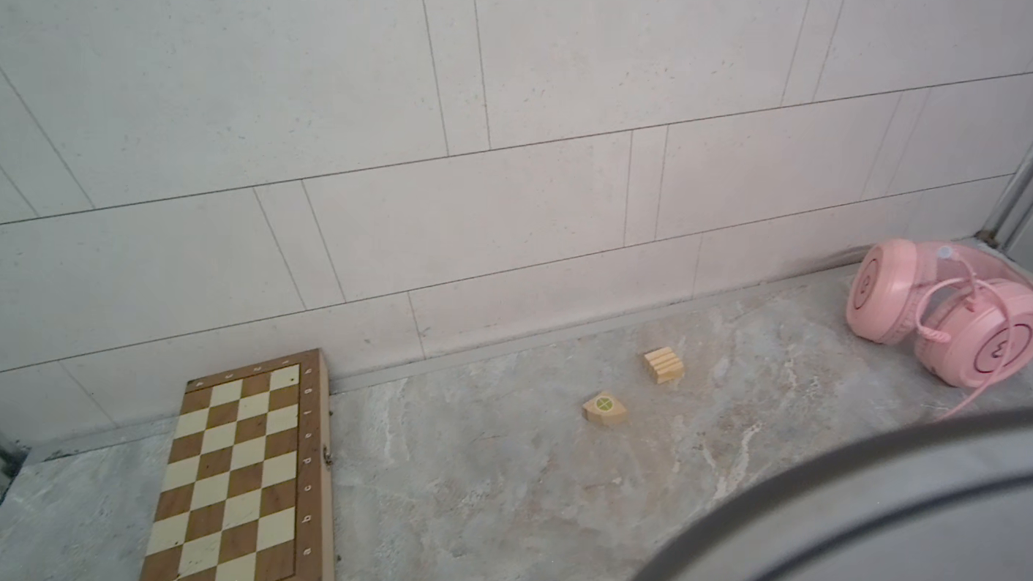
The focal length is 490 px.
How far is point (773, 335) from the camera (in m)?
0.542
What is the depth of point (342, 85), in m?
0.374
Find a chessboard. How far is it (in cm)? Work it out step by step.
Location: (236, 565)
Edge pixels: (153, 518), (331, 511)
Size in the image = √((331 − 153)² + (518 − 511)²) = 178 px
Physical size ≈ 13.4 cm
Distance from the camera = focal length × physical size / size in the image = 490 × 13.4 / 178 = 36.9 cm
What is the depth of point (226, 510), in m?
0.378
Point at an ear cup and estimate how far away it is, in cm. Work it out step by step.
Location: (963, 361)
Edge pixels: (954, 294), (1017, 370)
Size in the image = √((1017 − 954)² + (370 − 294)²) = 99 px
Physical size ≈ 9.7 cm
Distance from the camera = focal length × physical size / size in the image = 490 × 9.7 / 99 = 48.0 cm
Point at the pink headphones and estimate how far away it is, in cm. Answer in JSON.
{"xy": [998, 304], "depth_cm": 42.5}
